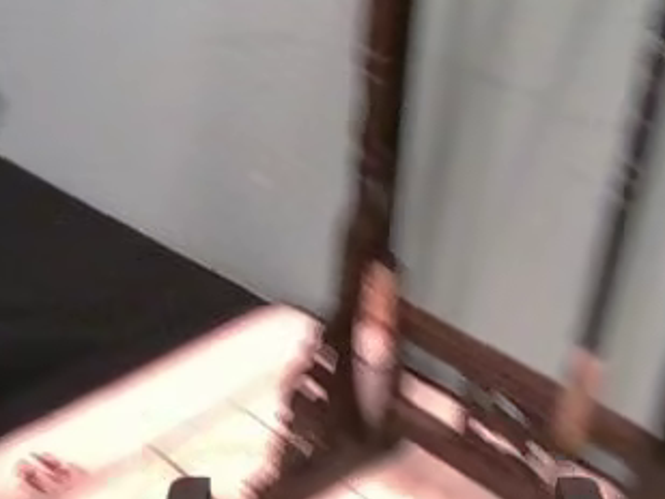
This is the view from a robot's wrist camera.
Is it pixel (487, 102) or pixel (250, 272) that's farther from the camera?
pixel (250, 272)
Report the depth difference of pixel (112, 401) with respect to pixel (528, 409). Roughly is fine. Don't use digits.
one hundred thirty-eight millimetres
Would you say pixel (463, 467) is behind pixel (560, 224), depth-wise, from the camera's view?
no
If I'm looking through this camera, how far away is pixel (528, 74)? Roughly is fine. Don't use digits.
three hundred eighty millimetres
